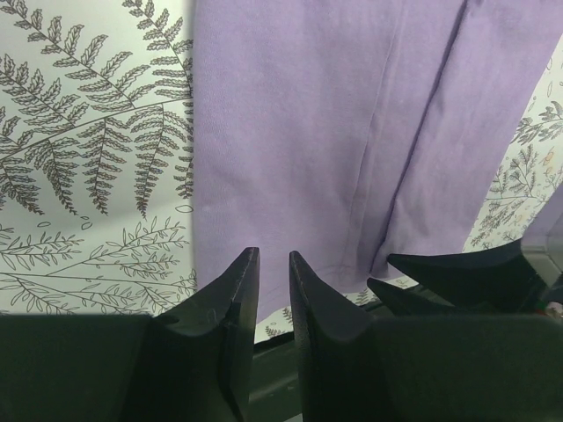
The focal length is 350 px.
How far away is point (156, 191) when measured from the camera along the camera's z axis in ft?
0.550

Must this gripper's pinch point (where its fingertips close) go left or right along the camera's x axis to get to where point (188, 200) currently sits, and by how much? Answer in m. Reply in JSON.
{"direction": "left", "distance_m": 0.043}

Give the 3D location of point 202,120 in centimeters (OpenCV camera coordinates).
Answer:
(-3.3, -4.4, 15.9)

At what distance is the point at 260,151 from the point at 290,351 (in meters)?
0.187

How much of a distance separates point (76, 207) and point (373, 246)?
20.3 centimetres

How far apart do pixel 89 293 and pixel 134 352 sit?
0.566 feet

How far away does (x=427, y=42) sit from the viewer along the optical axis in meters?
0.194

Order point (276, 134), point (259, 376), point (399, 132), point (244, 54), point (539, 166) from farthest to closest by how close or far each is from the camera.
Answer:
1. point (539, 166)
2. point (259, 376)
3. point (399, 132)
4. point (276, 134)
5. point (244, 54)

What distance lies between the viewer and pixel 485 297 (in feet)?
0.673

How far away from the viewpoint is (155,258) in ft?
0.612

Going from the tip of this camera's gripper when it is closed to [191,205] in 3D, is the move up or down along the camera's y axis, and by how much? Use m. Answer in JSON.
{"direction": "up", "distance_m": 0.023}

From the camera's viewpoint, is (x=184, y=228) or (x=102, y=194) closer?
(x=102, y=194)

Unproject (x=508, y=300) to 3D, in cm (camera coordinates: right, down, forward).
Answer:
(13.1, 4.8, 19.0)

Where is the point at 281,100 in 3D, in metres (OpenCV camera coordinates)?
(0.003, -0.057, 0.173)

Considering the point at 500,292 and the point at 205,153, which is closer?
the point at 205,153

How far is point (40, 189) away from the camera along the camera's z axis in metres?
0.145

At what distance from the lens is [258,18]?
14.9cm

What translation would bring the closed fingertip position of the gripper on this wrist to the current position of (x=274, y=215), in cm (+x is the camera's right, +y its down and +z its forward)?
(0.2, -1.7, 5.8)

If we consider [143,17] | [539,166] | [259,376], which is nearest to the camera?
[143,17]

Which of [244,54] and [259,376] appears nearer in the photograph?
[244,54]

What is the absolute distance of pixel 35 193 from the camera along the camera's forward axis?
5.69 inches

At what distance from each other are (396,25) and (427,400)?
0.197 meters

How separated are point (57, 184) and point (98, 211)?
21 mm

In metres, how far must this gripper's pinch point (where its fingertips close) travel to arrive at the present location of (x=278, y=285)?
0.096

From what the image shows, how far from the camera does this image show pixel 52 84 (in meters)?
0.129

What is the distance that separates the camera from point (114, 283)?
0.600ft
